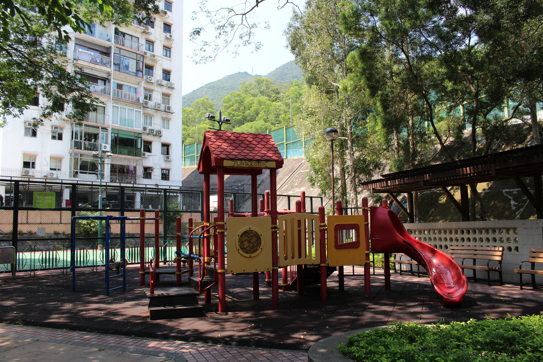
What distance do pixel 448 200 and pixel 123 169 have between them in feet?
86.4

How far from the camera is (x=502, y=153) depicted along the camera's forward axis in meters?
8.80

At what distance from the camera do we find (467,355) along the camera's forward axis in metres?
2.88

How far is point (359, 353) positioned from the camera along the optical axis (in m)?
3.14

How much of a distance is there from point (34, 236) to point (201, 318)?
19547mm

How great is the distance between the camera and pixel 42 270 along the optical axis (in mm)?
11898

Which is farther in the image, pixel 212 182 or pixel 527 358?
pixel 212 182

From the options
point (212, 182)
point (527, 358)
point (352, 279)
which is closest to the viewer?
point (527, 358)

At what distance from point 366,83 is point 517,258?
870cm

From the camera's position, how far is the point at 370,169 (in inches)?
851

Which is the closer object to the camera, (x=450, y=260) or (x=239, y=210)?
(x=450, y=260)

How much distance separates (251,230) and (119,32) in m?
32.8

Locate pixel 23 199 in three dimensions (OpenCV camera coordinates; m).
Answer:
(-12.50, 0.94, 18.30)

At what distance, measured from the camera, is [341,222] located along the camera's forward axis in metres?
7.73

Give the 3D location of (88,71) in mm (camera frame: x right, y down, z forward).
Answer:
(-15588, -9316, 30875)

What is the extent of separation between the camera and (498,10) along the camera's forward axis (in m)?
11.8

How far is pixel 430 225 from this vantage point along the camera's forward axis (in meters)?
11.7

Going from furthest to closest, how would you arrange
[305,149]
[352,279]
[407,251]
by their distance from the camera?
[305,149] > [352,279] > [407,251]

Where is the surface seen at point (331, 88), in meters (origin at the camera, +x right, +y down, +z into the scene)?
(3.72, -5.81, 22.70)

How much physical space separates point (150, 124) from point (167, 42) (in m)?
8.53

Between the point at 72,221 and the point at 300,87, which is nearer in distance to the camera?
the point at 72,221

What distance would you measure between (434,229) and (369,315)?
22.0 ft

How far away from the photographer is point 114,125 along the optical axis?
105 ft
